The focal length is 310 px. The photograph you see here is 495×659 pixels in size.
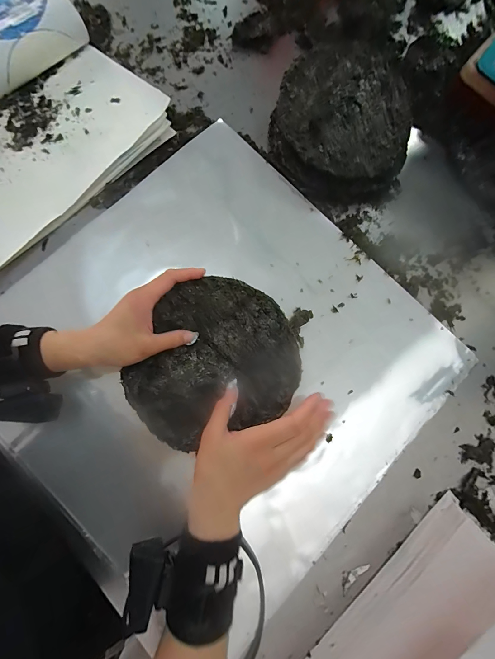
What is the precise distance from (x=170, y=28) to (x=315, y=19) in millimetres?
237

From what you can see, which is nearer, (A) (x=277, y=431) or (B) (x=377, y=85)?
(A) (x=277, y=431)

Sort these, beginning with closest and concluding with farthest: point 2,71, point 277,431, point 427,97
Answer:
point 277,431, point 2,71, point 427,97

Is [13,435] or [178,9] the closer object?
[13,435]

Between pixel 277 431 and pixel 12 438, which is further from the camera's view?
pixel 12 438

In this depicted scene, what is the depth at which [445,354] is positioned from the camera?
1.361 ft

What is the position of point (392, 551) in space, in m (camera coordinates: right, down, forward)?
(0.179, 0.274, 0.381)

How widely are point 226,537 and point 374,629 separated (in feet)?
0.70

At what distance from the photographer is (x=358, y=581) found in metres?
0.37

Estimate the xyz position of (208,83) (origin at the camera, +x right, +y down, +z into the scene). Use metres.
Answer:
(-0.061, -0.386, 0.482)

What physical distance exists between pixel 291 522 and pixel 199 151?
0.51 metres

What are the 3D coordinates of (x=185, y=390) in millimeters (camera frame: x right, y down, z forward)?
(-70, 70, 350)

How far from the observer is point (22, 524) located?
1.216ft

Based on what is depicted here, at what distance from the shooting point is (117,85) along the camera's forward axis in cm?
45.0

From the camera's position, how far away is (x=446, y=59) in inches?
19.65

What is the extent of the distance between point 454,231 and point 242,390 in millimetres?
402

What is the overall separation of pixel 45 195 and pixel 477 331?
0.62 meters

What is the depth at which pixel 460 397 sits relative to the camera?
1.356 feet

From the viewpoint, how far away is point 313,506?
0.37m

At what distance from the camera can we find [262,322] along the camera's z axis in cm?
36.5

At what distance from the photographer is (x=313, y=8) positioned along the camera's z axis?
0.51 m

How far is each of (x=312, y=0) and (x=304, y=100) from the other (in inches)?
9.37

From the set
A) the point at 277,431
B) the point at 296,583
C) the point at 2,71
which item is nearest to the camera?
the point at 277,431
